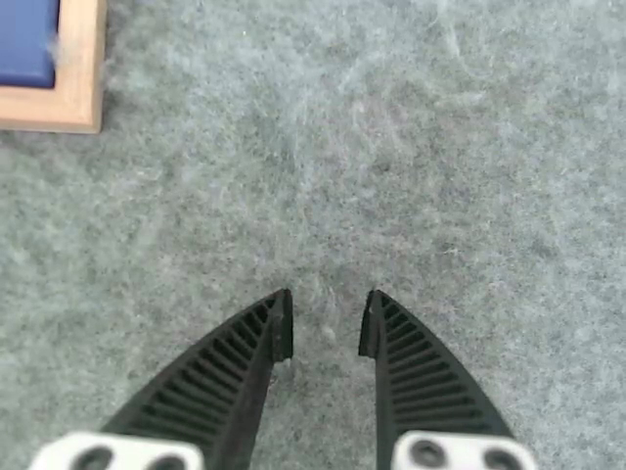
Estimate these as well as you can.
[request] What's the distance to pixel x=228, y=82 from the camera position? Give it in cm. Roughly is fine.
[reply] Around 15 cm.
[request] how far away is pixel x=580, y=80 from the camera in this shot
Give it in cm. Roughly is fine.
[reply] 17 cm or so.
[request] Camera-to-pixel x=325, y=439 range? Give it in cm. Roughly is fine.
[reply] Roughly 14 cm.
